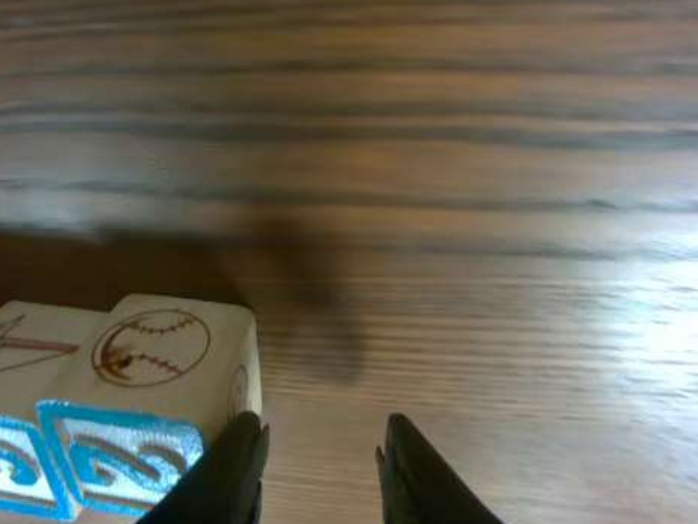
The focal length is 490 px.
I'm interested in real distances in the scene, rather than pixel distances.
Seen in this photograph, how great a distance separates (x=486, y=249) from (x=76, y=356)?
0.077 metres

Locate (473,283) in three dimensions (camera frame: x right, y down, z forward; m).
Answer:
(0.023, 0.004, 0.092)

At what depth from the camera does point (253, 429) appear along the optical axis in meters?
0.086

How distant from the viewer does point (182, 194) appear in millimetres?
89

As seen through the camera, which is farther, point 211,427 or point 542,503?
point 542,503

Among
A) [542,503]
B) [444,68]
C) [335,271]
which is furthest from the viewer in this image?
[542,503]

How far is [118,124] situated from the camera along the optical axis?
8.4 centimetres

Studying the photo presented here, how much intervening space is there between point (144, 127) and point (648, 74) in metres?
0.079

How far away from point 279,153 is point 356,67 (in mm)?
19

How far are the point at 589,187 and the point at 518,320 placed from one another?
28 mm

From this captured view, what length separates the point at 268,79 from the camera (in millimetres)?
77

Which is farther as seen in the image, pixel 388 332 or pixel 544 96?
pixel 388 332

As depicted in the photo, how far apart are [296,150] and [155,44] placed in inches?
1.10

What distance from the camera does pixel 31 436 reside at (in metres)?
0.084

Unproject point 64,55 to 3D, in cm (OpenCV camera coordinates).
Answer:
(-4.8, -3.5, 7.9)

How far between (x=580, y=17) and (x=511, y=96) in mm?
13

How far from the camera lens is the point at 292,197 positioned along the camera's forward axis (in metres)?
0.087

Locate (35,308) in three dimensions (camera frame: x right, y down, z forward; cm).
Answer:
(-7.0, 1.0, 10.5)

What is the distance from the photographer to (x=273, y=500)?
134 millimetres

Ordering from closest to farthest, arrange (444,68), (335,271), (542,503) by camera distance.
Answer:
(444,68) < (335,271) < (542,503)

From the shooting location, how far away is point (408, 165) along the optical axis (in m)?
0.082

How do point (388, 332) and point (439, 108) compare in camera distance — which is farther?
point (388, 332)

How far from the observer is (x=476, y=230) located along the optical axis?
0.087m
